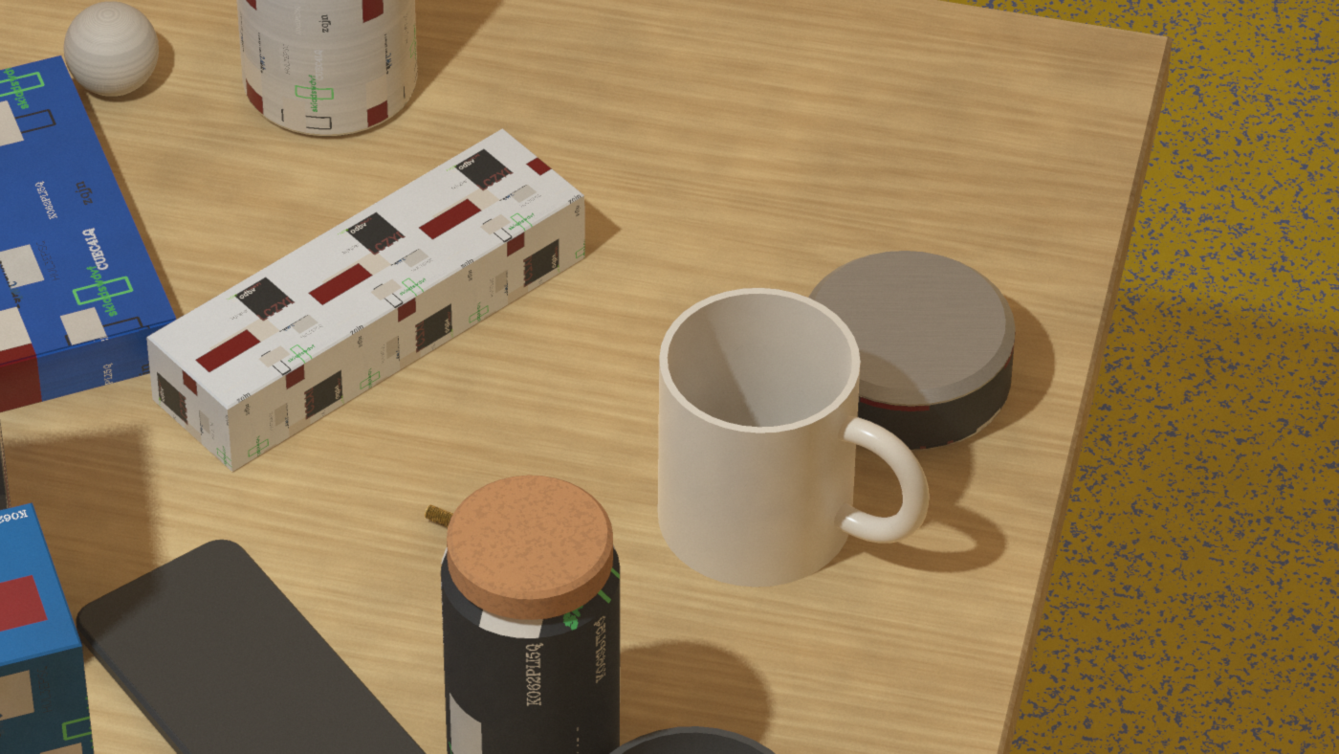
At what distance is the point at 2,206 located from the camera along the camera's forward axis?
2088 millimetres

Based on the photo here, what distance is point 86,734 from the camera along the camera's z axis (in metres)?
1.71

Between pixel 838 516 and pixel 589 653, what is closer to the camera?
pixel 589 653

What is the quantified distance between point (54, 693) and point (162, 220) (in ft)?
1.52

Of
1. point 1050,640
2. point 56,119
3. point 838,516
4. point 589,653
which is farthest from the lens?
point 1050,640

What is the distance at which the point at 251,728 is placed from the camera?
6.310 ft

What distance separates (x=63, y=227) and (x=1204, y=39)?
1.17 metres

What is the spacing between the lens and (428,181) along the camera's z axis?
2085 millimetres

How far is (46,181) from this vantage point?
2098 mm

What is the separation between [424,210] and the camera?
207.3 cm

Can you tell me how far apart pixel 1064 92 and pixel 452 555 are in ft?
1.53

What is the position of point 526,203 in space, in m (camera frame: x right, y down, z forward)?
(-0.058, -0.070, 2.076)

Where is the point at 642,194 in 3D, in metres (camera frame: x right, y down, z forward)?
(-0.011, -0.076, 2.134)

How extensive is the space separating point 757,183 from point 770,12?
0.345 ft

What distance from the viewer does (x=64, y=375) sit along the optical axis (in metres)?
2.04

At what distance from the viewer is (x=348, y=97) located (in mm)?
2136

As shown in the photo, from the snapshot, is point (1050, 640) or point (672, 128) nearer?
point (672, 128)

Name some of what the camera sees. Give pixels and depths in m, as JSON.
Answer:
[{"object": "jar", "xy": [531, 621], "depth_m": 1.823}, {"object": "ball", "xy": [111, 48], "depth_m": 2.143}]
